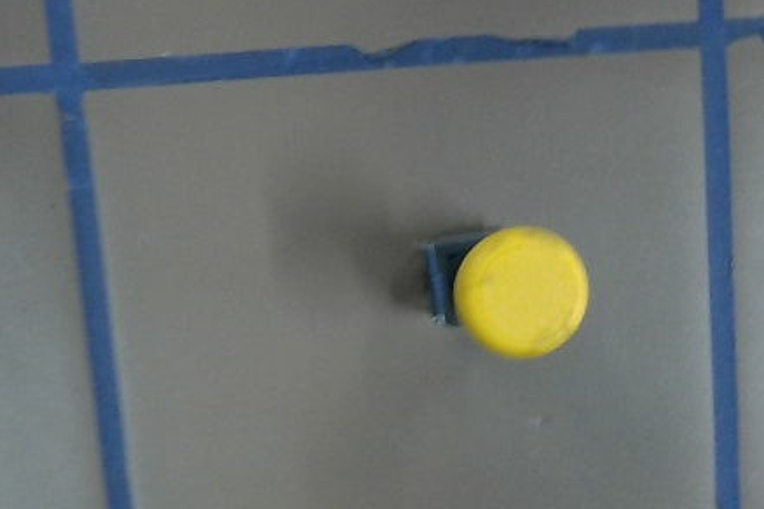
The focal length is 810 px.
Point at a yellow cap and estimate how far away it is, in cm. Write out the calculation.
Position in the image: (520, 286)
Edges: (476, 338), (569, 244)
Size in the image = √((569 - 476)² + (338 - 244)²) = 132 px
Physical size ≈ 3.8 cm
Distance from the camera = focal length × physical size / size in the image = 810 × 3.8 / 132 = 23.3 cm
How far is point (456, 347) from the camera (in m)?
0.31
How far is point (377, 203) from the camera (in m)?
0.30
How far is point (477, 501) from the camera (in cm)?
32.0
